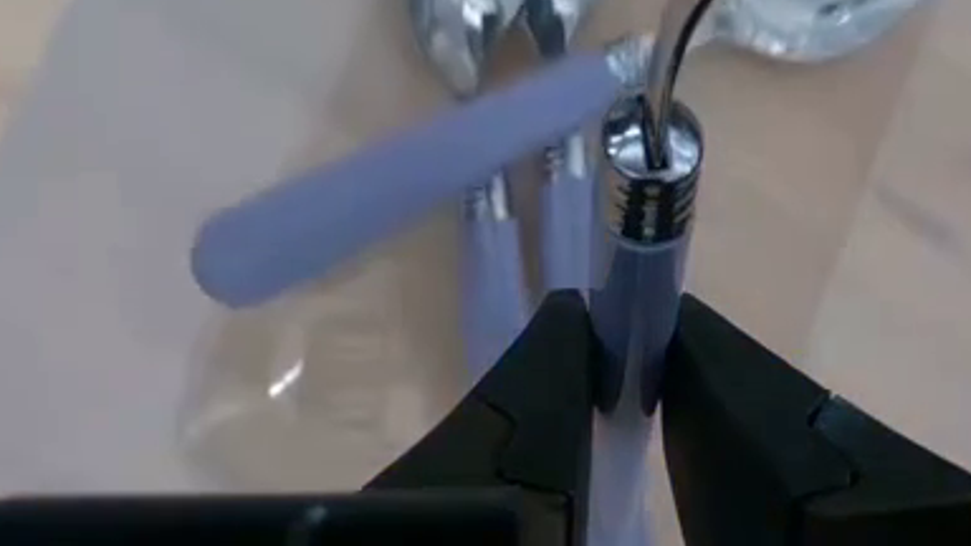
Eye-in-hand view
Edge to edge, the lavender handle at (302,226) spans 1.6 centimetres.
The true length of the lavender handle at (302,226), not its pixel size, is 9.1 centimetres.
